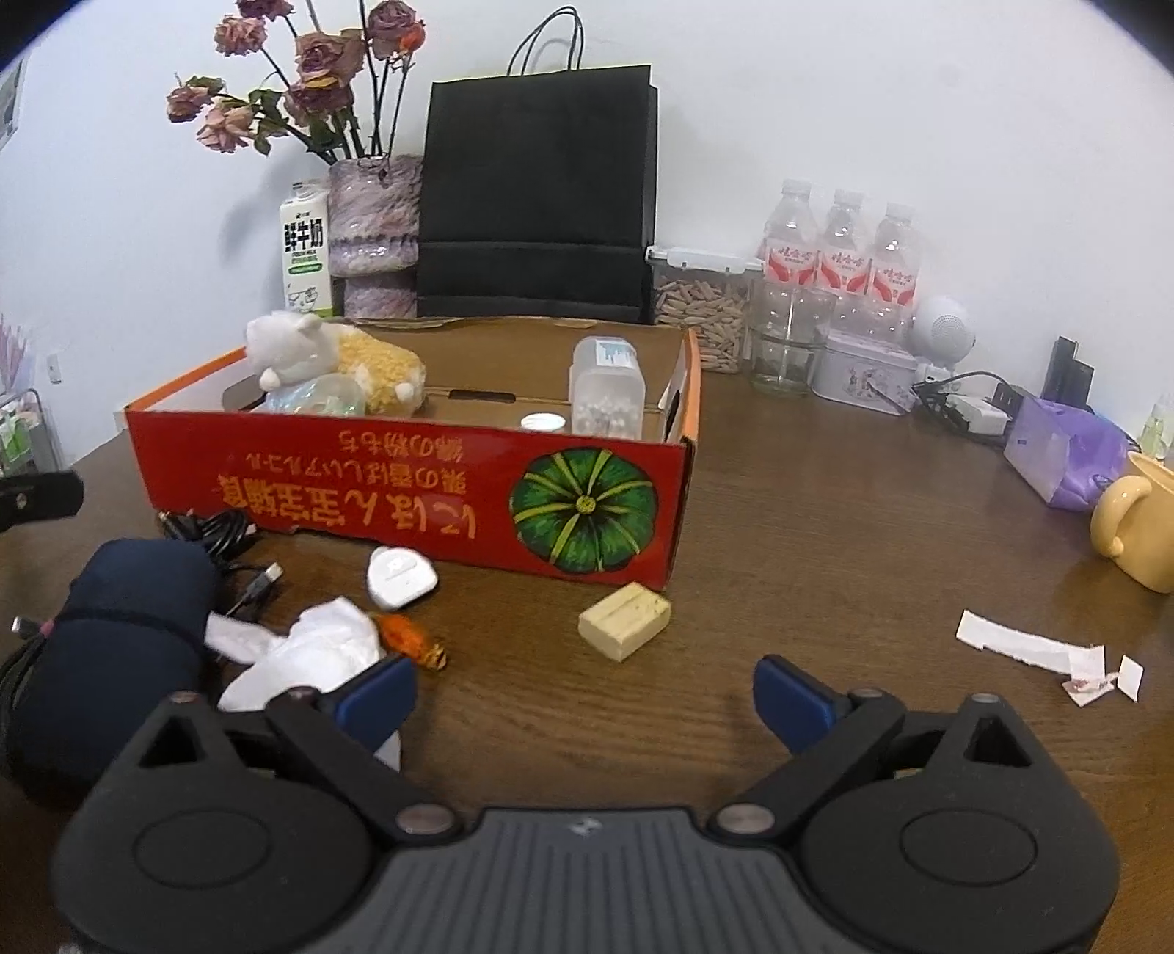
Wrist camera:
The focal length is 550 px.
To get the milk carton near <303, 213> more centred, should the arm rotate the camera a bit right?
Answer:
no
Is a leftward sweep from the image centre the one that risks meeting the milk carton near <303, 213>?
Answer:
yes
